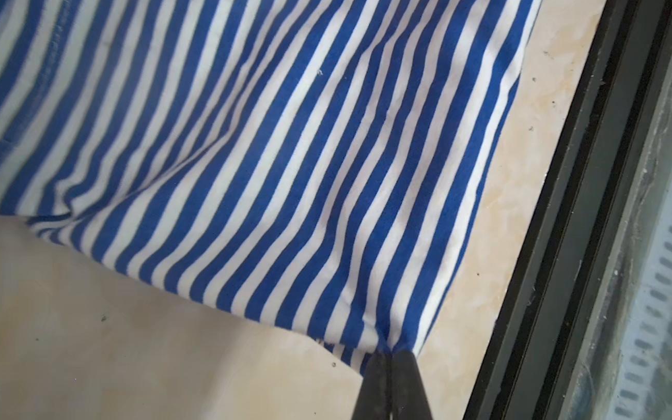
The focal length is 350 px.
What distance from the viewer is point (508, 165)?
19.2cm

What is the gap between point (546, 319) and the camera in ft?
0.667

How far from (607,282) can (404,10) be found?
20.3cm

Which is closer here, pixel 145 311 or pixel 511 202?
pixel 145 311

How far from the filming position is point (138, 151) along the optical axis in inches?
6.14

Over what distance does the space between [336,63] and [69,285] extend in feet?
0.470

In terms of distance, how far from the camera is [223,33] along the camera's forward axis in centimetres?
15.3

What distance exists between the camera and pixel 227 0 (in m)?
0.151

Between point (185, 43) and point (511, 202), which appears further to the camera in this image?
point (511, 202)

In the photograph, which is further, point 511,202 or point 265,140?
point 511,202

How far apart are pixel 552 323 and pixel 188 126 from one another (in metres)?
0.225

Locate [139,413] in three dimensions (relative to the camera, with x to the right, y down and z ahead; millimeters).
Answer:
(-85, 83, 175)

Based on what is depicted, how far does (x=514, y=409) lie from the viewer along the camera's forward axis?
0.673 ft

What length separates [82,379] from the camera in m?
0.170

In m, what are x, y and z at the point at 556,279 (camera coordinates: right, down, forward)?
(0.138, 0.040, 0.202)

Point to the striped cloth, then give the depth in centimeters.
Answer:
(261, 96), 14.8 centimeters

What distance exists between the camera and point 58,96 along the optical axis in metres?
0.150

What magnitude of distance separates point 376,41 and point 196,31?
0.077m
